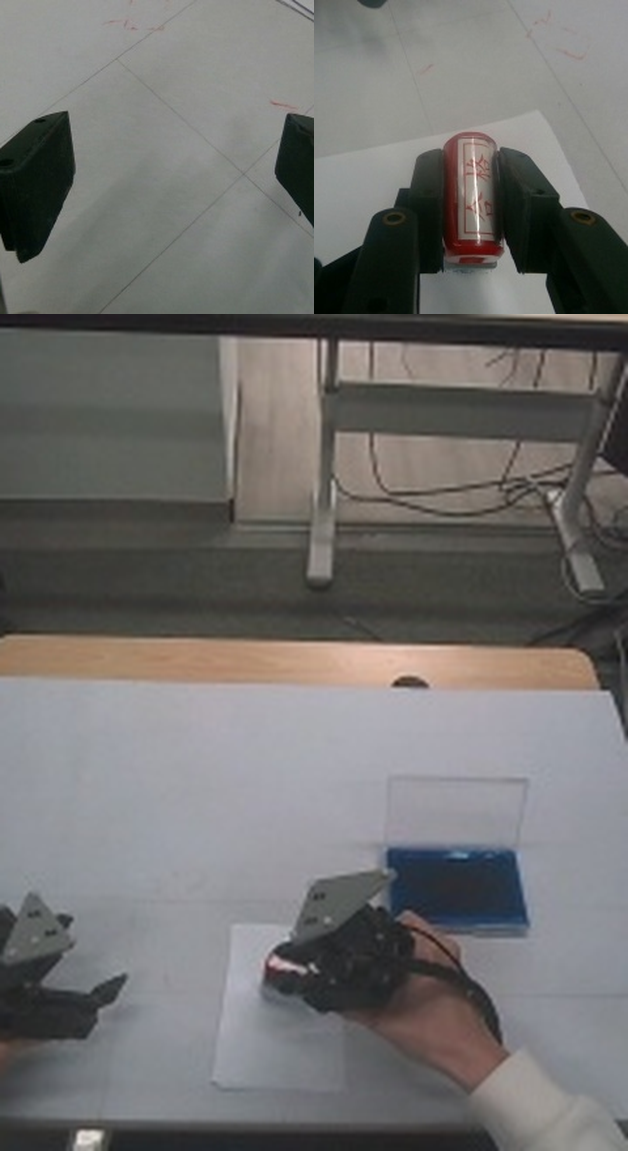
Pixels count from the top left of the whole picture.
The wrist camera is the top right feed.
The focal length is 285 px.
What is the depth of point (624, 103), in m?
0.180
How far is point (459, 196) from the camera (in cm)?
9.2
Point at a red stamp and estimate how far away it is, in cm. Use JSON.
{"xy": [473, 196], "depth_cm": 9.2}
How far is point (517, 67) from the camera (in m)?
0.195
